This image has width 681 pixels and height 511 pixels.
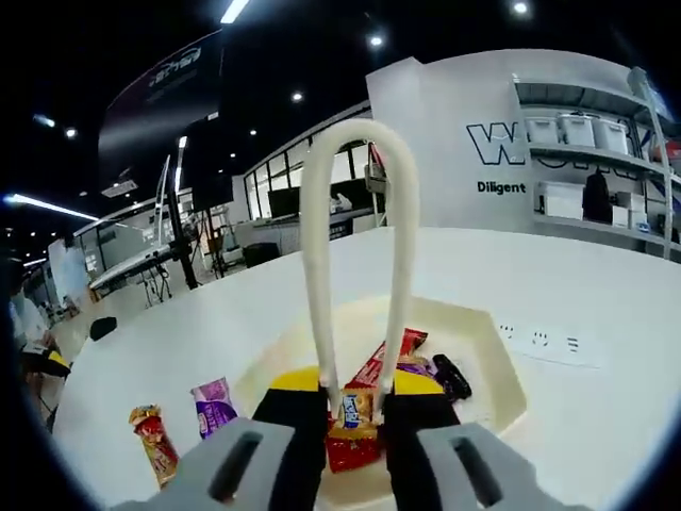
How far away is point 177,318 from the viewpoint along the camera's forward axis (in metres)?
0.32

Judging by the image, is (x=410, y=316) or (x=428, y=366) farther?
(x=410, y=316)

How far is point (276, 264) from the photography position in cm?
60.5

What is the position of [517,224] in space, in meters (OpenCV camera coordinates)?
(1.654, -0.444, 1.781)

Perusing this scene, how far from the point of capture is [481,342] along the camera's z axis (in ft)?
0.54

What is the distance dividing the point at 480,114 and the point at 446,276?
2.33 meters

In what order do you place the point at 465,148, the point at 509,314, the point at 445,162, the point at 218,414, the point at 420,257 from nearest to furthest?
the point at 218,414
the point at 509,314
the point at 420,257
the point at 465,148
the point at 445,162

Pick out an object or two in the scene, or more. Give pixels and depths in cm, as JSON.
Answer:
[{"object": "tray", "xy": [500, 399], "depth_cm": 10.5}]

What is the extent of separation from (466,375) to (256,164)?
5.72m

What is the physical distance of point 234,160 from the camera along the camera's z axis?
4227 millimetres

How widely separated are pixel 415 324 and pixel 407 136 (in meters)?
2.46

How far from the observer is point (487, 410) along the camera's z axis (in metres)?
0.11

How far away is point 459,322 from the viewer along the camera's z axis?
0.19 metres

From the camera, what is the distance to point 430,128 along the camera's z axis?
1.97 metres

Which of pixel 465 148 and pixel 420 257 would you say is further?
pixel 465 148

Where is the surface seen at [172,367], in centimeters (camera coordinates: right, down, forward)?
(-22.2, 12.3, 18.9)

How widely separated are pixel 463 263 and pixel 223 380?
0.43 meters

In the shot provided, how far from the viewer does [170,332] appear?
10.64 inches
